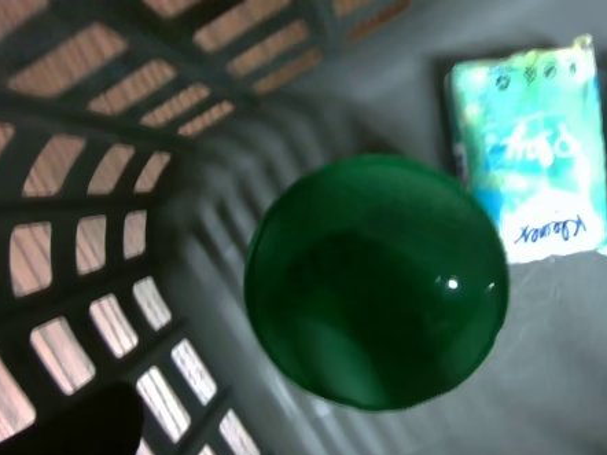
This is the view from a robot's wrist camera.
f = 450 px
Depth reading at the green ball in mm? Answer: 109 mm from the camera.
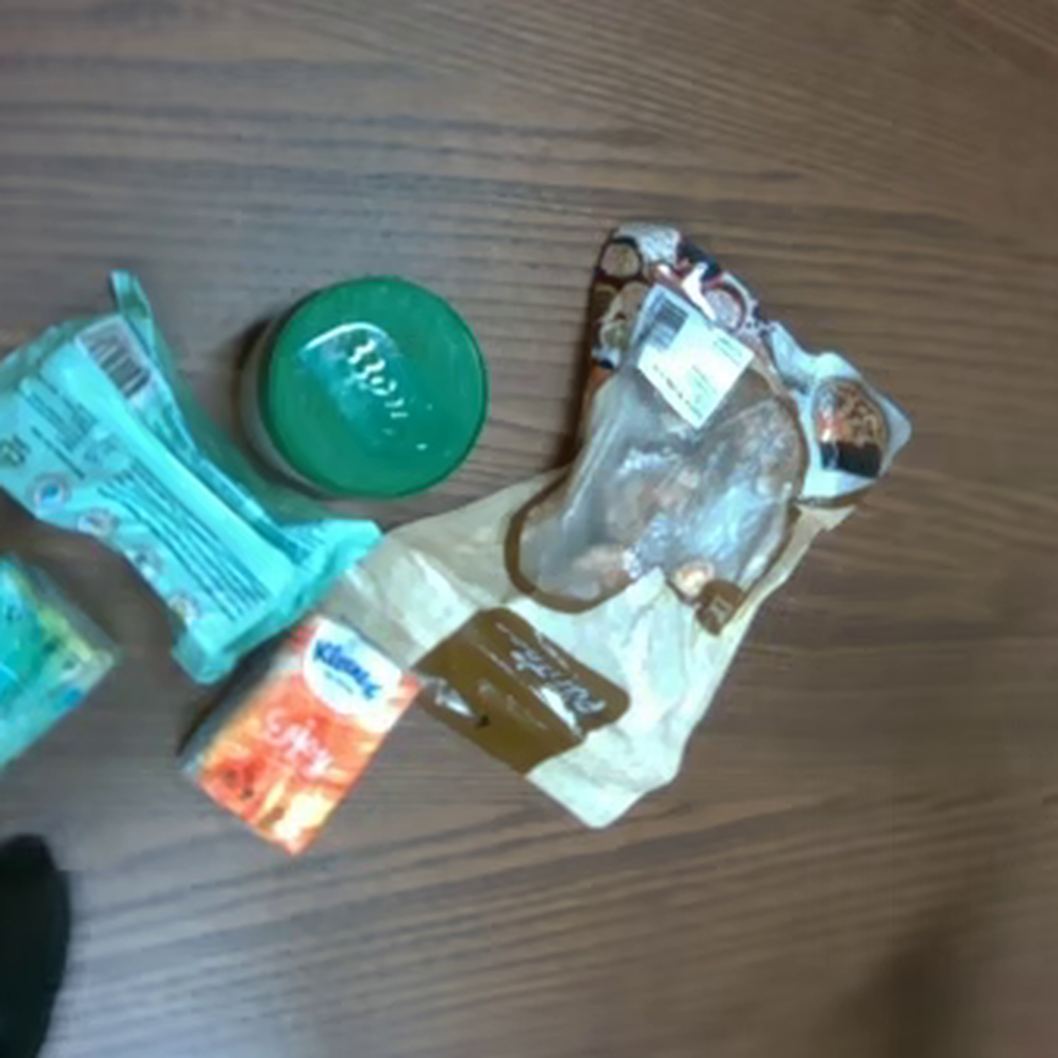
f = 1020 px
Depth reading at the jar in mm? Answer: 297 mm from the camera.
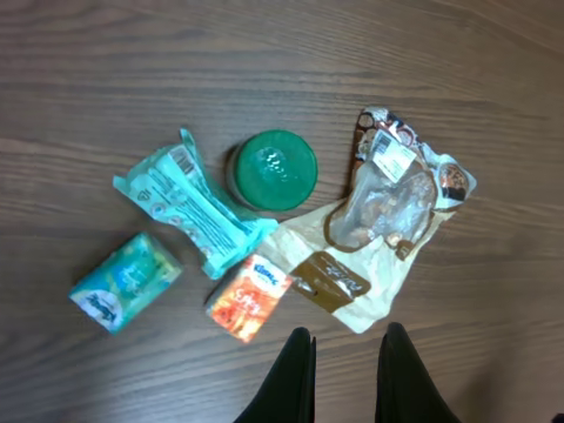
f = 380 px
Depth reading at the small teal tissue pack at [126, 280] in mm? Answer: 318 mm from the camera.
